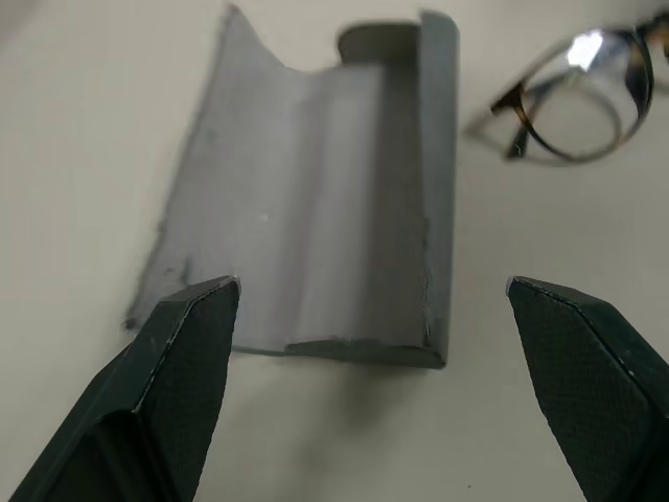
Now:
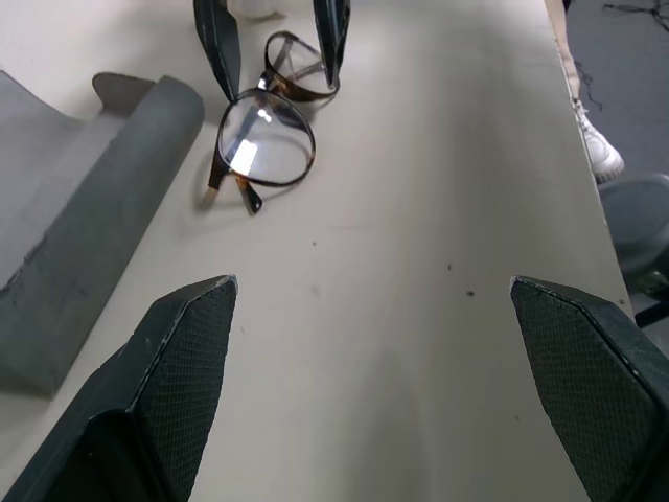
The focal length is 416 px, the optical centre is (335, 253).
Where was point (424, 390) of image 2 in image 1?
out of view
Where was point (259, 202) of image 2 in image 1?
moved
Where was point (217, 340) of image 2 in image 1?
on the gripper
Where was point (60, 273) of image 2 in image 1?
hidden
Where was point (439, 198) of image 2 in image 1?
out of view
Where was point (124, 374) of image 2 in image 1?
on the gripper
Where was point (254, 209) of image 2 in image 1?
moved
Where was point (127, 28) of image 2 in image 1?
out of view
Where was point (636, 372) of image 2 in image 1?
on the gripper
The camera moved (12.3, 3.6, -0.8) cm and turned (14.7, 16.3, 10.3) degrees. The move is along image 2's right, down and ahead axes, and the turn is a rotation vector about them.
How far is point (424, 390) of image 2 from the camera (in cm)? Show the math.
Same point in image 1: out of view, so can't triangulate
Depth ≈ 13.5 cm
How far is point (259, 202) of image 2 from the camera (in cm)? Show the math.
Same point in image 1: it moved, so can't triangulate
Depth ≈ 19.3 cm
